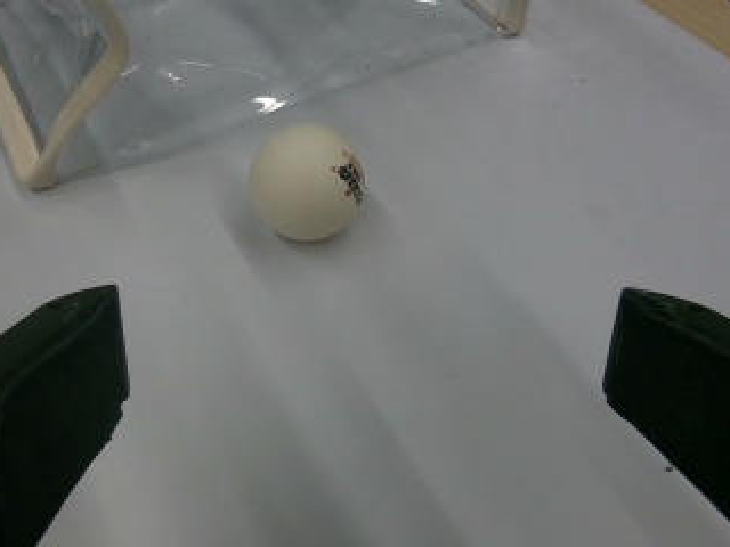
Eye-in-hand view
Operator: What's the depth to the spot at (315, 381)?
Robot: 0.154 m or so.
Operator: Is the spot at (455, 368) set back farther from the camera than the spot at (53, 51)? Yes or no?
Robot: no
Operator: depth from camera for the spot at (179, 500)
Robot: Roughly 0.131 m from the viewpoint.
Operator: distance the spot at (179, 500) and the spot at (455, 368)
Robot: 0.091 m
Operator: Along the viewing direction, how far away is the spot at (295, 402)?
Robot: Its depth is about 0.149 m.
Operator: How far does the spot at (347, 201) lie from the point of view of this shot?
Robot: Estimated at 0.161 m.
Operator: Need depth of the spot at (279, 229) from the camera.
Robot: It's 0.168 m away.
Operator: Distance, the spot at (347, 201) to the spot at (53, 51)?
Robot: Around 0.174 m, point to point.
